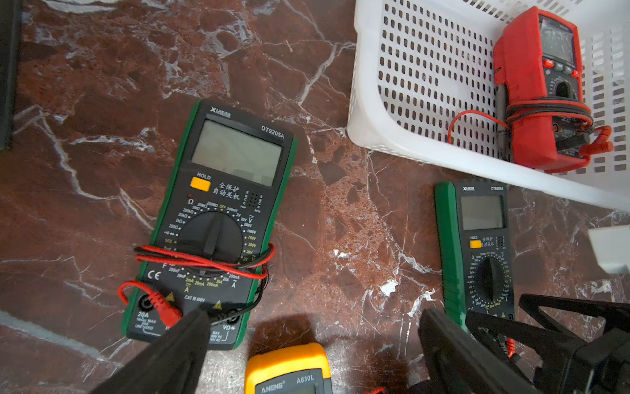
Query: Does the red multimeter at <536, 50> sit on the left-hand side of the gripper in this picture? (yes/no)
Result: No.
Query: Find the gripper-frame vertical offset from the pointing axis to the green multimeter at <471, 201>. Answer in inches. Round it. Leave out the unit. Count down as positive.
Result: 1
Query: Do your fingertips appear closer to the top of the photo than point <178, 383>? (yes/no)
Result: Yes.
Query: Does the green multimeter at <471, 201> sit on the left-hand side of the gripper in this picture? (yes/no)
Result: No.
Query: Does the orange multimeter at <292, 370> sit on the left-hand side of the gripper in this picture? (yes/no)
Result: Yes.
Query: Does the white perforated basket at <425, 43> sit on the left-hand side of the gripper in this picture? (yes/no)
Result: No.
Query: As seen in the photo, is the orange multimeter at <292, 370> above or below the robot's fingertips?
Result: Below.
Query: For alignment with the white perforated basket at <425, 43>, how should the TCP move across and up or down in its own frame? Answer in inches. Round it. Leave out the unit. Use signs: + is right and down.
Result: (5, -5)
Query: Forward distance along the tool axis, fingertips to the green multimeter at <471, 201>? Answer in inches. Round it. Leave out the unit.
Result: 6
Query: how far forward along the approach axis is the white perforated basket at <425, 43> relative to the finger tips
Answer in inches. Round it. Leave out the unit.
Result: 10
